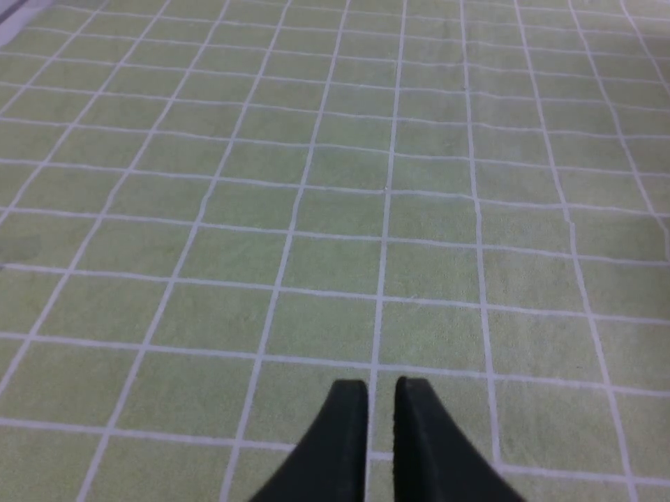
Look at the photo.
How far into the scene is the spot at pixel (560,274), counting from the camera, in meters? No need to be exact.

Approx. 0.31 meters.

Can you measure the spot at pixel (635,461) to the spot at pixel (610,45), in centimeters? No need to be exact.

Approx. 39 centimeters.

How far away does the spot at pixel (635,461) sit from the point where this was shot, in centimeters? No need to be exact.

Approx. 24 centimeters.

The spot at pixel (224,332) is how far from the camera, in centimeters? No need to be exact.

Approx. 28 centimeters.

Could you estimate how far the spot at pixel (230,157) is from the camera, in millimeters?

Approx. 378 millimeters.

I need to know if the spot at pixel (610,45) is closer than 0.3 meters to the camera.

No.

